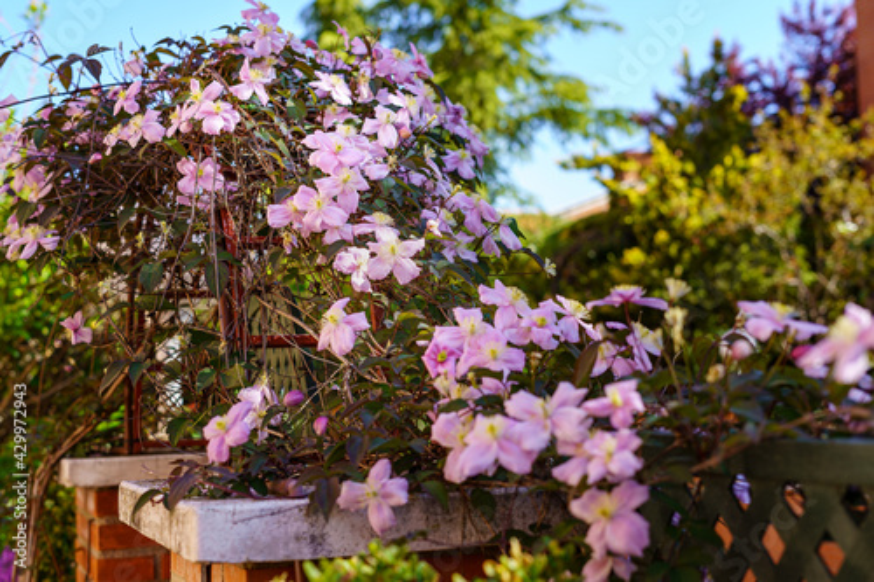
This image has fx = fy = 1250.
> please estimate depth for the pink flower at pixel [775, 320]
3.4 feet
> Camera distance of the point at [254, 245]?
4.9 feet
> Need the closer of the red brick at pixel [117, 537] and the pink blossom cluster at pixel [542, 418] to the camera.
the pink blossom cluster
